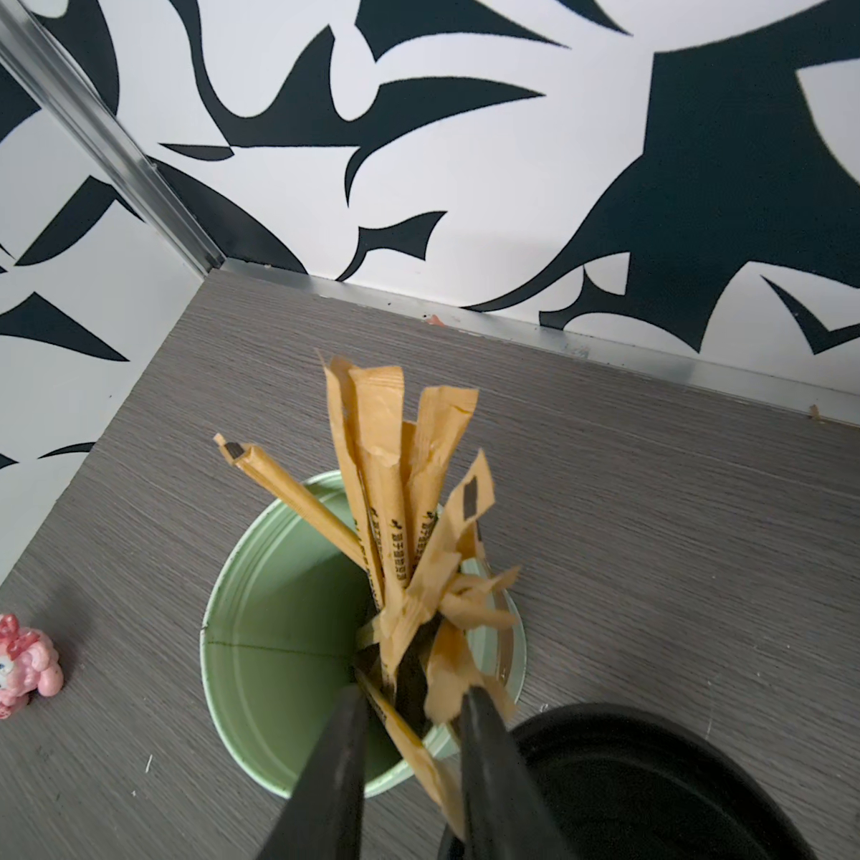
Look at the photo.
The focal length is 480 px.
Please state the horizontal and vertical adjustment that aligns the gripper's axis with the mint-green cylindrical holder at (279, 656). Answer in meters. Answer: Left: 0.062 metres / down: 0.084 metres.
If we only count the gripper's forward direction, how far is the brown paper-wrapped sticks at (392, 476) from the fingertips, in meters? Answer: 0.054 metres.
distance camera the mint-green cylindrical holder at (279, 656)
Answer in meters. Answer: 0.207 metres.
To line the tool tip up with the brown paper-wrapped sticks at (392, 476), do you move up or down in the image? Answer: Up.
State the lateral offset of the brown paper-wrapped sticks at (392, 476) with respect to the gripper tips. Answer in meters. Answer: Left: 0.009 metres.
